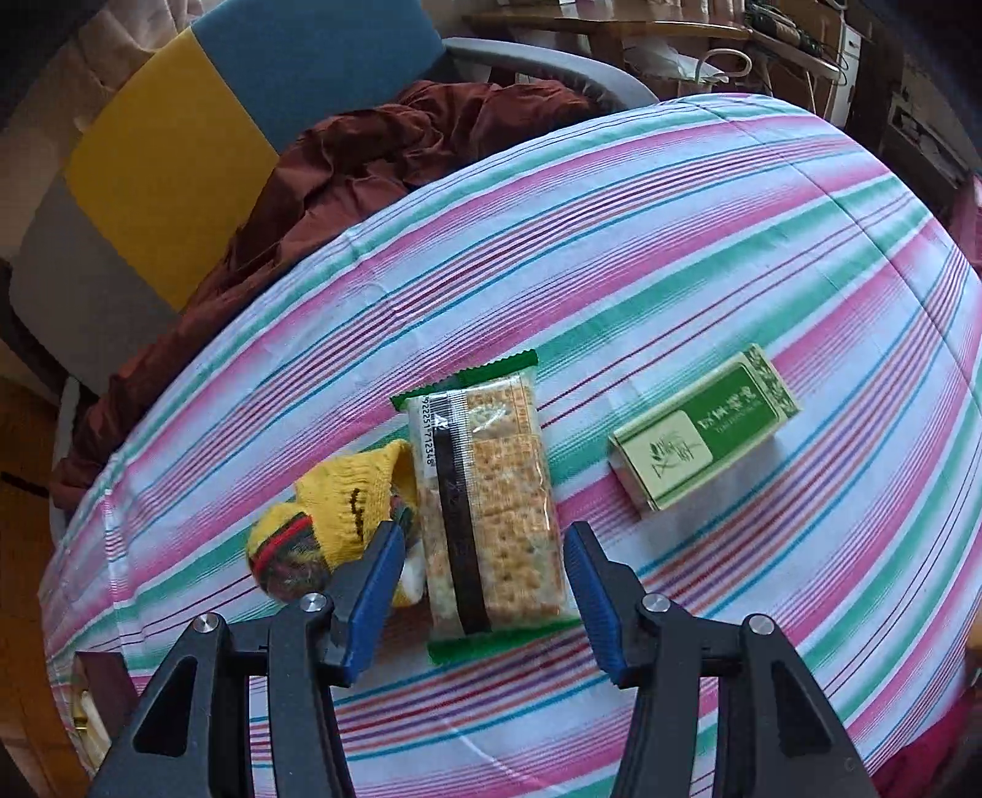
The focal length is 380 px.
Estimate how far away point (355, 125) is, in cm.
28.1
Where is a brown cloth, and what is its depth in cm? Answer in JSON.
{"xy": [359, 162], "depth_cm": 30.5}
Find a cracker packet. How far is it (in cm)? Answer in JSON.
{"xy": [489, 527], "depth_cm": 12.1}
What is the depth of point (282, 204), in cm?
27.5
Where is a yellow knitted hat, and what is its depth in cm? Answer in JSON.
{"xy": [345, 494], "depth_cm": 12.4}
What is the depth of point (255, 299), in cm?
22.9
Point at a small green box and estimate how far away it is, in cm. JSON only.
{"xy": [666, 453], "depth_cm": 10.7}
